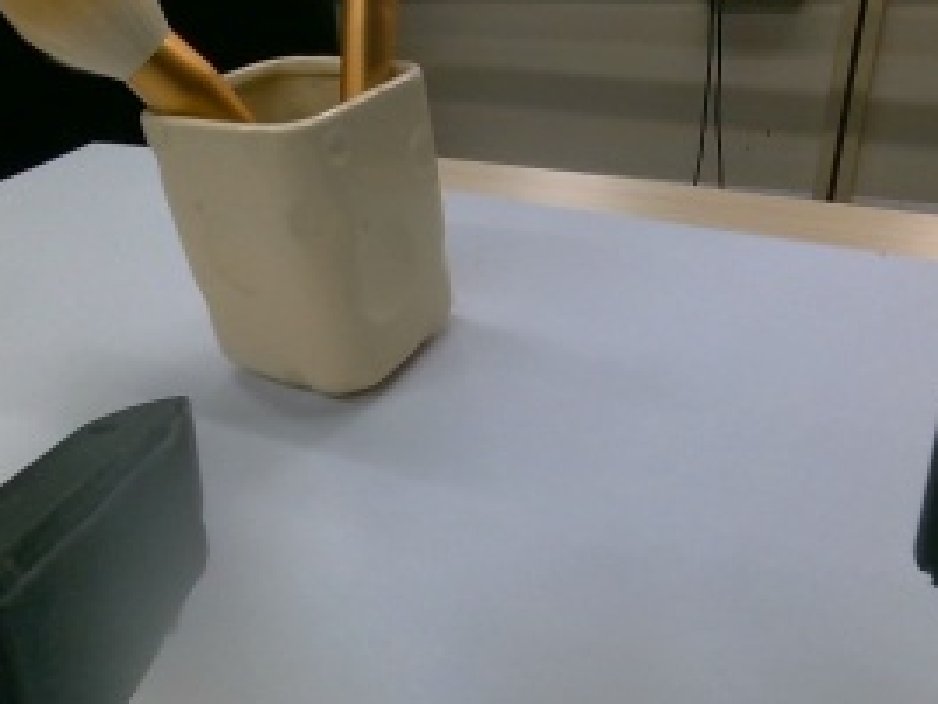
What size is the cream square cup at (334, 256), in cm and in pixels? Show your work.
Actual size ≈ 13.9 cm
Endpoints: (268, 59), (376, 382)
Size in the image = √((376 − 268)² + (382 − 59)²) = 341 px
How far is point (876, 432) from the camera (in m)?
0.256
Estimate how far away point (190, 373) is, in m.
0.325
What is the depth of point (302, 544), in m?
0.238
